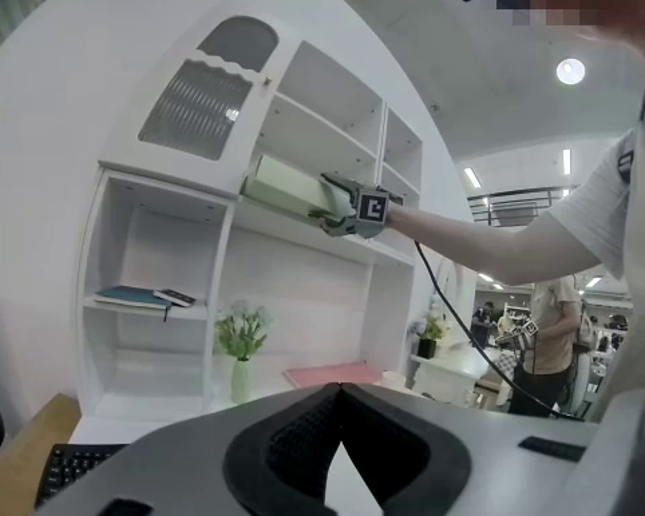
Where along the depth axis is point (218, 336), counting from the camera?
A. 46.4 cm
B. 27.6 cm
Answer: A
Of the two, point (452, 119) and point (179, 230), which one is farther back?
A. point (179, 230)
B. point (452, 119)
Answer: B
Distance between point (285, 162) and the shelf at pixel (292, 225) please
A. 22.0 cm
B. 33.4 cm
Answer: B
Give me the depth of the shelf at pixel (292, 225).
A. 185.4 cm
B. 100.8 cm
C. 54.9 cm
D. 340.7 cm
Answer: C
Estimate how far from the lens point (465, 171) is.
A. 412.6 cm
B. 277.3 cm
C. 125.3 cm
D. 186.4 cm
Answer: A
Given point (375, 272) and point (285, 162), return the one closer to the camera.
A. point (375, 272)
B. point (285, 162)
Answer: B
How far from the camera would you say point (273, 123) is?
A. 123.8 cm
B. 57.9 cm
Answer: B
